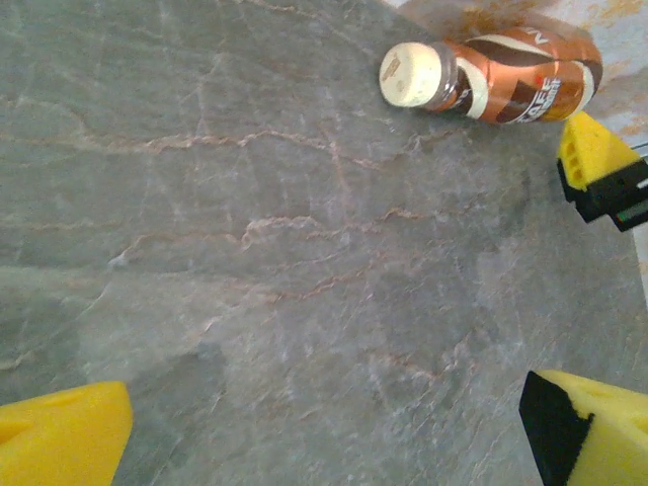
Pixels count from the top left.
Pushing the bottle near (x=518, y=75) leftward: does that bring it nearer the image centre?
Yes
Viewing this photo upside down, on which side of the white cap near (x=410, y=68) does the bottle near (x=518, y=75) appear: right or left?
Left
